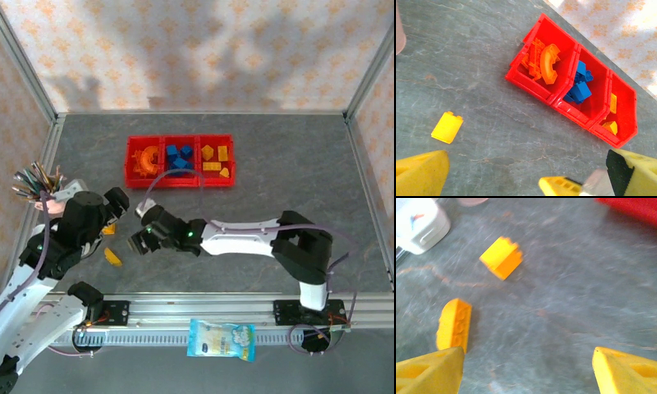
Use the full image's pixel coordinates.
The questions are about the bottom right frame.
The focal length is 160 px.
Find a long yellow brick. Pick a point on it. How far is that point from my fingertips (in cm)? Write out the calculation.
Where the fingertips would meet: at (528, 354), depth ≈ 9.3 cm
Long yellow brick: at (454, 324), depth ≈ 18.3 cm
Ahead = object depth - fingertip depth = 18.3 - 9.3 = 9.0 cm
Right of the fingertips ≈ -8.5 cm
Down from the fingertips ≈ 0.0 cm
Distance = √(ahead² + right² + down²) = √(9.0² + (-8.5)² + 0.0²) = 12.4 cm
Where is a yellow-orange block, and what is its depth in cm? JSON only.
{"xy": [501, 256], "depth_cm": 19.8}
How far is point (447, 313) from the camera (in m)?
0.19
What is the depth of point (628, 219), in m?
0.21
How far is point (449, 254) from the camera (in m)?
0.27
